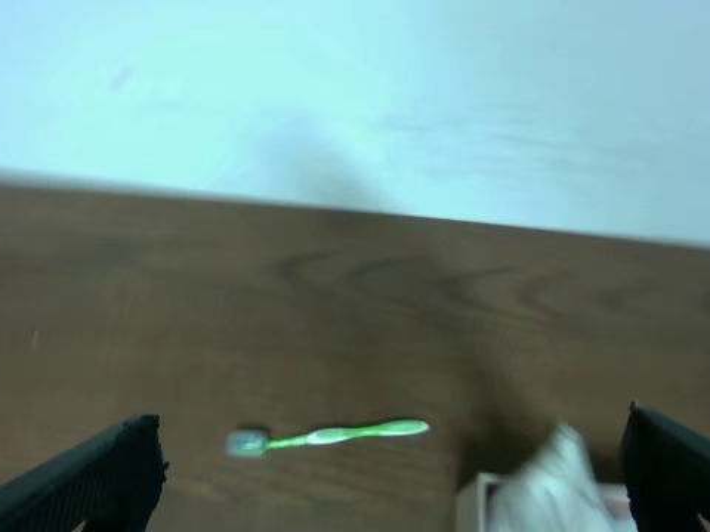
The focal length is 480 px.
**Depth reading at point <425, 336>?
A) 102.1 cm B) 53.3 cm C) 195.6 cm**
B

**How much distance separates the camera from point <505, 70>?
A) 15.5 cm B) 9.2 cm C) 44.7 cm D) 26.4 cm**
C

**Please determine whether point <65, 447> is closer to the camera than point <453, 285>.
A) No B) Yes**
B

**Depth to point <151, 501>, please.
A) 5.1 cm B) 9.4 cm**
B

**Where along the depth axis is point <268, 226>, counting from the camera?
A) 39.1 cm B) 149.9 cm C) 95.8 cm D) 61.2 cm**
D

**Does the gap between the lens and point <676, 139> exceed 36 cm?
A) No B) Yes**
B

